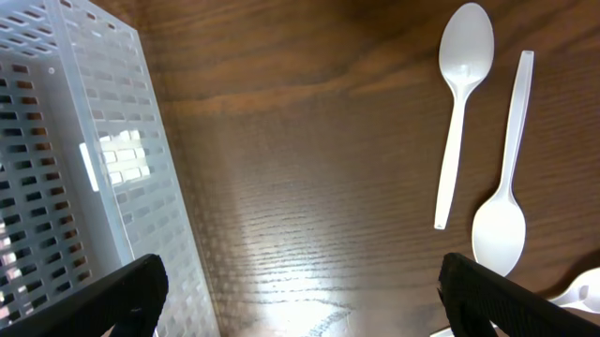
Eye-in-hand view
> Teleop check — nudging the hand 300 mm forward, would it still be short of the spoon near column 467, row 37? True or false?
False.
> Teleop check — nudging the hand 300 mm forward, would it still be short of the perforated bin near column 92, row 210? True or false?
False.
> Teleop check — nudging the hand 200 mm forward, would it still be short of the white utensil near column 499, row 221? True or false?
False.
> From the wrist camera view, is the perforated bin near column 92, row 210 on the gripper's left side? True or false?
True.
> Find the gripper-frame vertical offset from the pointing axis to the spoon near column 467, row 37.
In the gripper's own frame, the vertical correction needed to align with the spoon near column 467, row 37 is 6.6 cm up.
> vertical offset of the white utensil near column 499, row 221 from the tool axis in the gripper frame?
For the arm to point straight at the white utensil near column 499, row 221, its up/down shift in gripper coordinates is 6.1 cm down.
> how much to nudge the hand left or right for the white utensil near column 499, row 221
For the fingers to line up with the white utensil near column 499, row 221, the hand should shift 15.2 cm to the right.
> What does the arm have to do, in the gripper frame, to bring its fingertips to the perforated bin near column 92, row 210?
Using the gripper's own axes, the move from the fingertips to the perforated bin near column 92, row 210 is 19.1 cm to the left, 8.2 cm down and 16.5 cm forward.
